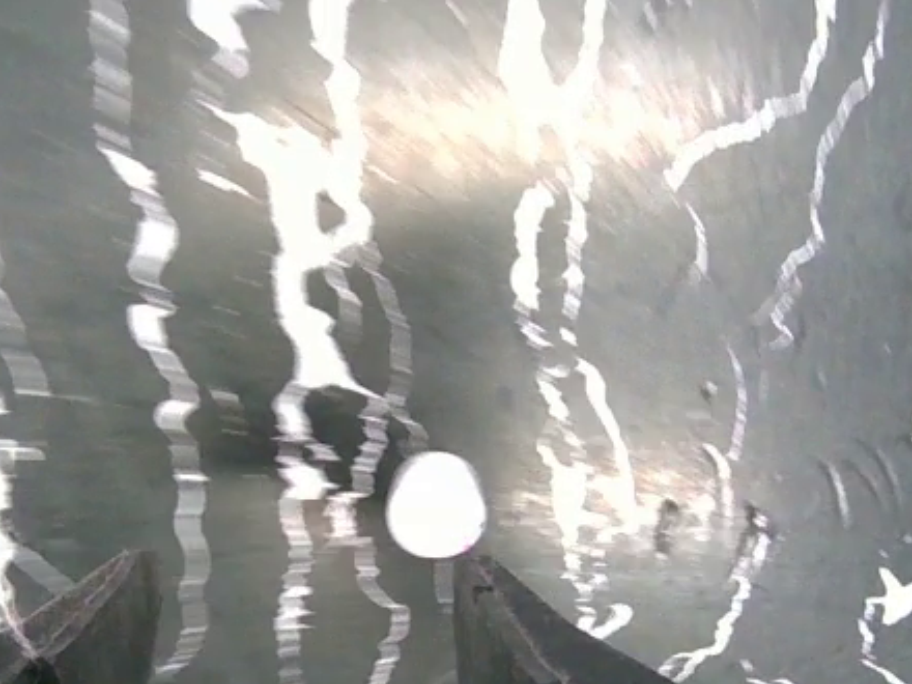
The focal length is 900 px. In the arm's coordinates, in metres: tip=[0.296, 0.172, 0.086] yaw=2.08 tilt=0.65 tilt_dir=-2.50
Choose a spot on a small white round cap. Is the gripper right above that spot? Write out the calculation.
Small white round cap: at (434, 504)
Spot straight below the gripper: (342, 467)
Error right in the image ≈ 0.023 m
Error up in the image ≈ -0.004 m
Image right, in the arm's axes = (cos(yaw), sin(yaw)) = (cos(2.08), sin(2.08)) = (-0.487, 0.873)
Image up, in the arm's axes = (-sin(yaw), cos(yaw)) = (-0.873, -0.487)
Move = error right × image right + error up × image up = 0.023 × (-0.487, 0.873) + (-0.004) × (-0.873, -0.487) = (-0.008, 0.022) m
Target = tip + move = (0.296, 0.172) + (-0.008, 0.022) = (0.288, 0.194) m
Distance to move = √((-0.008)² + 0.022²) = 0.023 m
Lined up (within 0.02 m)? 0.023 ≥ 0.02, so no
